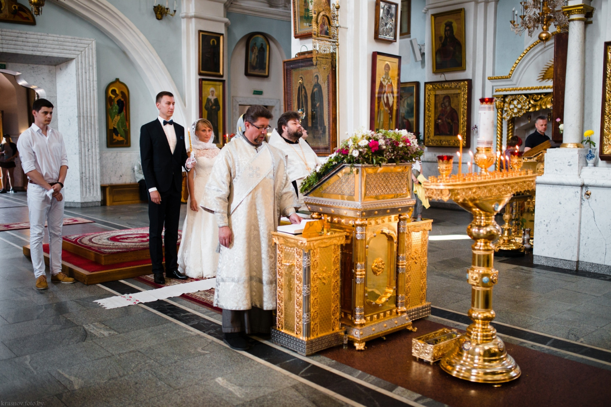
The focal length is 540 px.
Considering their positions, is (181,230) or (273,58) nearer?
(181,230)

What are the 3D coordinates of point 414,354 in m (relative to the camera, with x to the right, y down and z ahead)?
(0.72, 1.00, 3.61)

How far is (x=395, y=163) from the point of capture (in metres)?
3.96

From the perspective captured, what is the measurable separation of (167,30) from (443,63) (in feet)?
20.6

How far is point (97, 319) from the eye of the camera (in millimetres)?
4406

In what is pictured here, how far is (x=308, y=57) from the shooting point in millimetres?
7512

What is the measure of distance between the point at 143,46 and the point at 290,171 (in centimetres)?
810

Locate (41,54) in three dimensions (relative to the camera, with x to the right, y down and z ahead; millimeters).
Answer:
(-5345, -3008, 11008)

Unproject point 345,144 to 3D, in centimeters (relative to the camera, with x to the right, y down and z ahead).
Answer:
(29, -42, 386)

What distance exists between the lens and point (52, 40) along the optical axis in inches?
437

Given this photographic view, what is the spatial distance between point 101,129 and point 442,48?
7.81m

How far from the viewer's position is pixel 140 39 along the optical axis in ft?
39.4

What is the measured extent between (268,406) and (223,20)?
11512 millimetres

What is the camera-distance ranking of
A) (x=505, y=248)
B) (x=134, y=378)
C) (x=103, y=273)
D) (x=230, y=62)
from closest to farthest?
(x=134, y=378) → (x=103, y=273) → (x=505, y=248) → (x=230, y=62)

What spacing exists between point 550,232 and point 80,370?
5.31m

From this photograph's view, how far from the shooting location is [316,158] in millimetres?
5680

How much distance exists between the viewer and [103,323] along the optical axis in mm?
4305

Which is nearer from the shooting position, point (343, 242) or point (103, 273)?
point (343, 242)

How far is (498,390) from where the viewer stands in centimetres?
314

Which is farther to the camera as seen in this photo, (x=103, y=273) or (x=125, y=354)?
(x=103, y=273)

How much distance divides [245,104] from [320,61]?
25.1 feet

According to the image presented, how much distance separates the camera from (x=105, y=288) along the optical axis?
5383mm

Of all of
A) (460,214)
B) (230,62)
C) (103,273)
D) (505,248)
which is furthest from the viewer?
(230,62)
